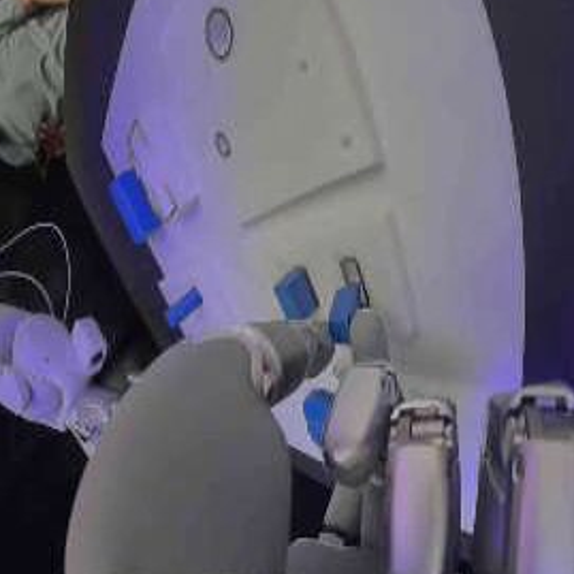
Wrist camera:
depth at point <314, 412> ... 8.9 inches
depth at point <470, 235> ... 4.0 inches
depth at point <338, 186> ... 5.4 inches
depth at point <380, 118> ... 4.3 inches
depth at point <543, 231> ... 3.2 inches
